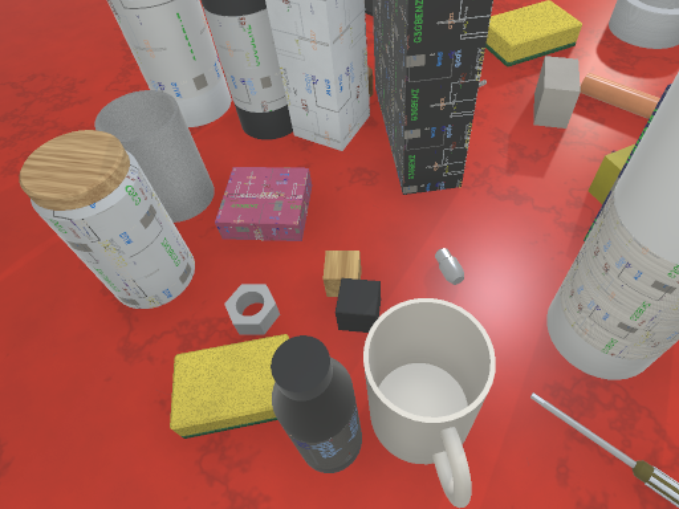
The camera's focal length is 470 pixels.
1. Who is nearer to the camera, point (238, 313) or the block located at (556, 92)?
Point (238, 313) is in front.
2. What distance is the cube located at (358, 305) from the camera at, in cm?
Roughly 38.5 centimetres from the viewpoint.
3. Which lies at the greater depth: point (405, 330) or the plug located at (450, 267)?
It would be the plug located at (450, 267).
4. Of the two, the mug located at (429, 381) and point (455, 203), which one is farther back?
point (455, 203)
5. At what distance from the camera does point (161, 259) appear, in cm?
Estimated at 40.1 centimetres.
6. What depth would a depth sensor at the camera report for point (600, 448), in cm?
Point (600, 448) sits about 33.6 centimetres away.
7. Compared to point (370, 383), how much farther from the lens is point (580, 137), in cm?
Point (580, 137) is 24.8 centimetres farther back.
